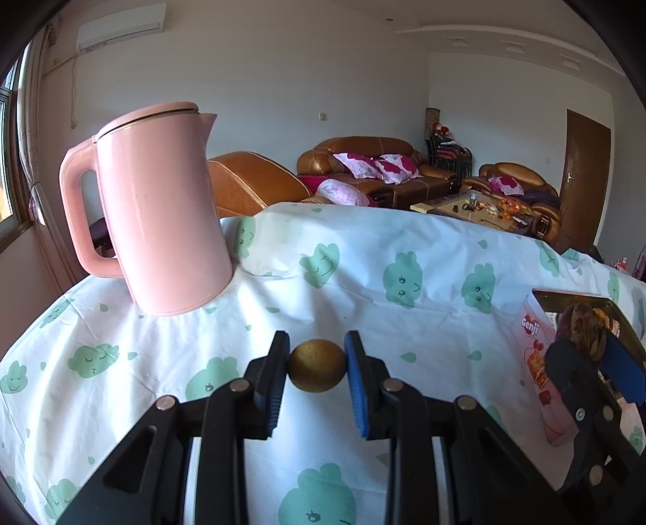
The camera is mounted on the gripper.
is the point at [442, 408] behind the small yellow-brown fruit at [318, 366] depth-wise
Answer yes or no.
No.
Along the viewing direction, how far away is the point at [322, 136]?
Somewhere near 249.8 cm.
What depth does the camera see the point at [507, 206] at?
About 155.4 cm.
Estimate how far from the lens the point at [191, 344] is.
Looks like 20.0 cm.
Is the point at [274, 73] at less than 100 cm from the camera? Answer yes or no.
No.
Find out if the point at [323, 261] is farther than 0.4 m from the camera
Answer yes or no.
No.
